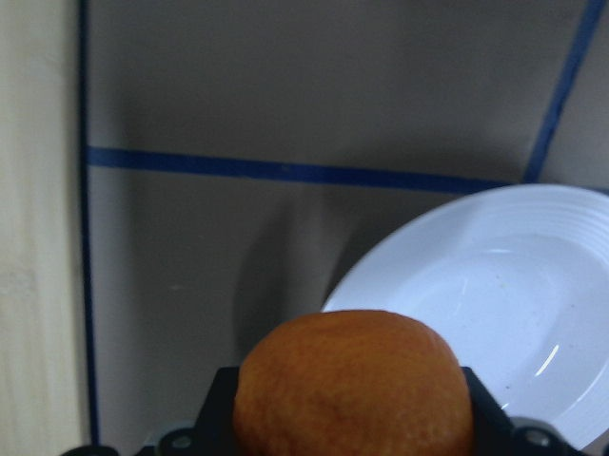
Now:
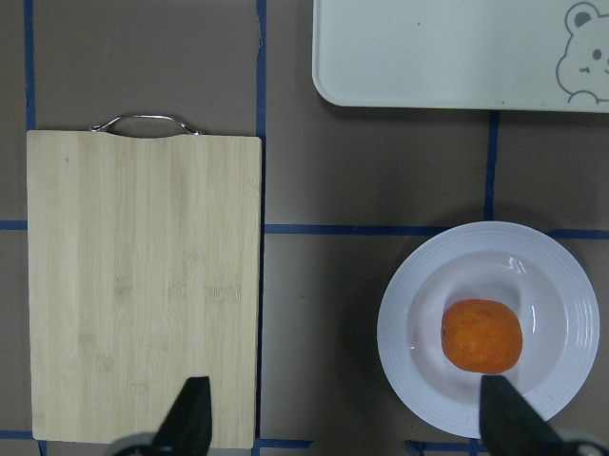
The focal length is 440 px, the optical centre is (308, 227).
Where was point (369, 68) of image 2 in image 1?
out of view
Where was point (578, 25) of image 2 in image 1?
out of view
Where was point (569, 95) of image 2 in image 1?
out of view
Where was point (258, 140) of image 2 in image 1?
out of view
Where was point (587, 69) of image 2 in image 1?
out of view
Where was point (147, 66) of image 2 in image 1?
out of view
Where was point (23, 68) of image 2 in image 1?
out of view
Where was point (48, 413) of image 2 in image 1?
out of view
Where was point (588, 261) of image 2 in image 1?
out of view
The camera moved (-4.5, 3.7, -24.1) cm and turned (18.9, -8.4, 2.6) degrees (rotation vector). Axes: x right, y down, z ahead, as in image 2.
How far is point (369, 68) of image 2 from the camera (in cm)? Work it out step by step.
Match in image 1: out of view, so can't triangulate
Depth: about 45.2 cm
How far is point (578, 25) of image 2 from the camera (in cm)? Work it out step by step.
Match in image 1: out of view, so can't triangulate
Depth: about 44.7 cm
